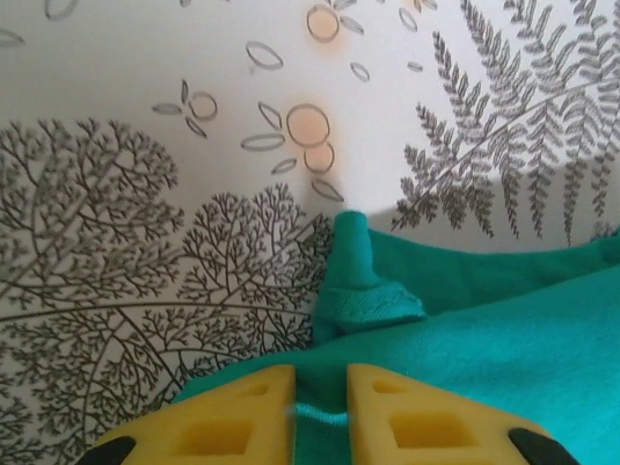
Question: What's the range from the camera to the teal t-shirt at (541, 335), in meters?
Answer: 0.114 meters

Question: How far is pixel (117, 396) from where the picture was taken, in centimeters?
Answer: 8.6 centimeters

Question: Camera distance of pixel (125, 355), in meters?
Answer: 0.086 meters

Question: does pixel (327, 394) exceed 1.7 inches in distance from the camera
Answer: yes

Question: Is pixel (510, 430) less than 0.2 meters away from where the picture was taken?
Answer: yes

